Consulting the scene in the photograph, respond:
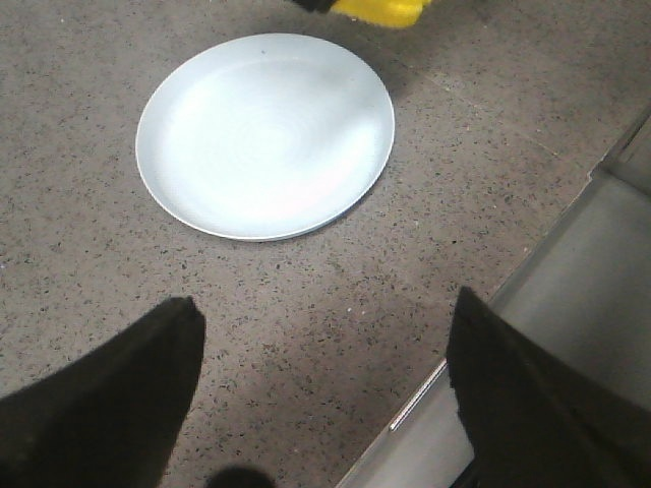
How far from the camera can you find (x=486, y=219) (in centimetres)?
33.1

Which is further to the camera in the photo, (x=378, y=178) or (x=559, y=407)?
(x=378, y=178)

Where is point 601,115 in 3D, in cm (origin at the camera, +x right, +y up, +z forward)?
(20.0, 7.7, 36.5)

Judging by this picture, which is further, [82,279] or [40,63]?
[40,63]

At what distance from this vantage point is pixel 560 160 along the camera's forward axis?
349 mm

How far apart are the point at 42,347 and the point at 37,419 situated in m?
0.280

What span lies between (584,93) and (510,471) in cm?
35.9

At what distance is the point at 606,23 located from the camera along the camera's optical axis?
1.343ft

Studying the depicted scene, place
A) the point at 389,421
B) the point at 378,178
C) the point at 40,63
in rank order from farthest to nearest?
the point at 40,63 > the point at 378,178 > the point at 389,421

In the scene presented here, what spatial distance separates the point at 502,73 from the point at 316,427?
0.293 meters

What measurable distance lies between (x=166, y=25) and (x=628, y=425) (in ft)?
1.521

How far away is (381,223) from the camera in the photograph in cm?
33.4

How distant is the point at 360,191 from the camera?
33.6 centimetres

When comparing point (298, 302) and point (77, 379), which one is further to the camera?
point (298, 302)

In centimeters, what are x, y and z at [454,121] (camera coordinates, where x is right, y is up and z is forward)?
(9.5, 7.4, 37.1)

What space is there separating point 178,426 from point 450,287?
23.2 centimetres

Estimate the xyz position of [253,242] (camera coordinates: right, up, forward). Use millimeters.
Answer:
(-48, -14, 332)

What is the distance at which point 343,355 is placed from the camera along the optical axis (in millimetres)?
293

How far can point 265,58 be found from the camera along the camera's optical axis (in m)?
0.405

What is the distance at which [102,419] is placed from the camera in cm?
7.7

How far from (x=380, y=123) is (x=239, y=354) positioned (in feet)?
0.611

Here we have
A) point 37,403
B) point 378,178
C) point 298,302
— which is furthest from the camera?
point 378,178

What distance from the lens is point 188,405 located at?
4.32 inches
